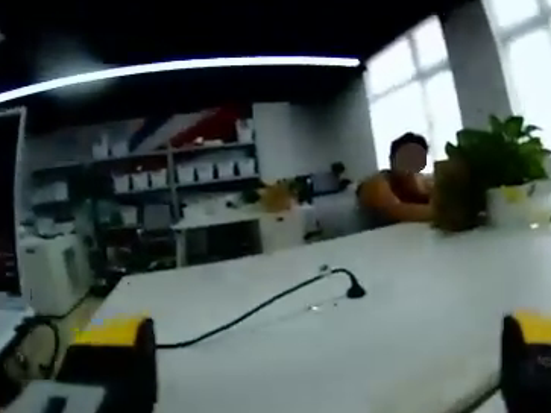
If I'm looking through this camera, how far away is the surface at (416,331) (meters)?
I'd estimate 0.382m.
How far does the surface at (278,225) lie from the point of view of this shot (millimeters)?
That's 2891mm.
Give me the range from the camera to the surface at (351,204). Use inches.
Approximately 71.3in.
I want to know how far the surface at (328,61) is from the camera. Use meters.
The camera is 3.871m from the surface at (328,61).
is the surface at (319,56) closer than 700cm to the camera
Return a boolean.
True
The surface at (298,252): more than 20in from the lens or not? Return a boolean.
True
